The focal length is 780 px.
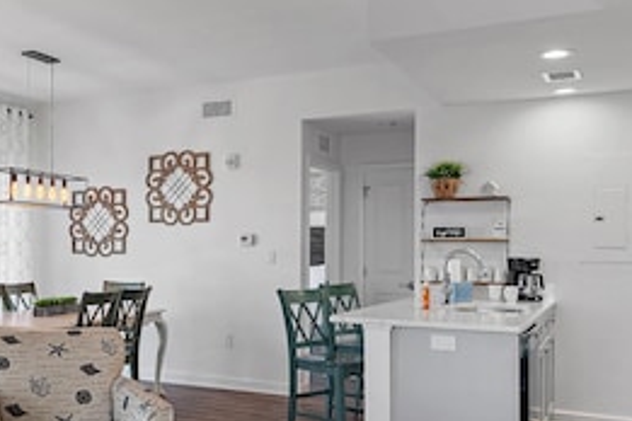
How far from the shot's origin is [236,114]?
277 inches

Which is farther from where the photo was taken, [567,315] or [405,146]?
[405,146]

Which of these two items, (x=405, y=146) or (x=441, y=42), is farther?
(x=405, y=146)

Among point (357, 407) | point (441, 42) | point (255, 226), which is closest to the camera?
point (441, 42)

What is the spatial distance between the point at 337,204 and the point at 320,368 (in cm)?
334

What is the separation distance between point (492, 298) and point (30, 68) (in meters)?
3.92

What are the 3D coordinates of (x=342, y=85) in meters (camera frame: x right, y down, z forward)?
(0.18, -1.03, 6.72)

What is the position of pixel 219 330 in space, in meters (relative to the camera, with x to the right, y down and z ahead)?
(-0.88, 1.07, 7.00)

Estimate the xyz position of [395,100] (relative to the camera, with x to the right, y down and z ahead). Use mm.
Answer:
(586, -876, 6546)

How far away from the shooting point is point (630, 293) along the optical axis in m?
6.05

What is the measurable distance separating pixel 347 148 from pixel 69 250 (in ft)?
9.65

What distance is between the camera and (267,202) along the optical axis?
6919 millimetres

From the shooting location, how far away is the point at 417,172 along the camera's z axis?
6545 millimetres

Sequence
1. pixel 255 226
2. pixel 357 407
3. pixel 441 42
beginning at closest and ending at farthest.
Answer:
pixel 441 42 < pixel 357 407 < pixel 255 226

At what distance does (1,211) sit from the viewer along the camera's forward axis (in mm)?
6790

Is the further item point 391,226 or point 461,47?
point 391,226

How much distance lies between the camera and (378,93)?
659cm

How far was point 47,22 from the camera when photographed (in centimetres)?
490

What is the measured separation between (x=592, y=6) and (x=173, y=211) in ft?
13.8

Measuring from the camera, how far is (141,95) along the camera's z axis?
730cm

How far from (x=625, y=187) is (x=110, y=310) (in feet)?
12.1

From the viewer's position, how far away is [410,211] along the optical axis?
7891mm

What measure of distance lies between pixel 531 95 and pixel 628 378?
207cm
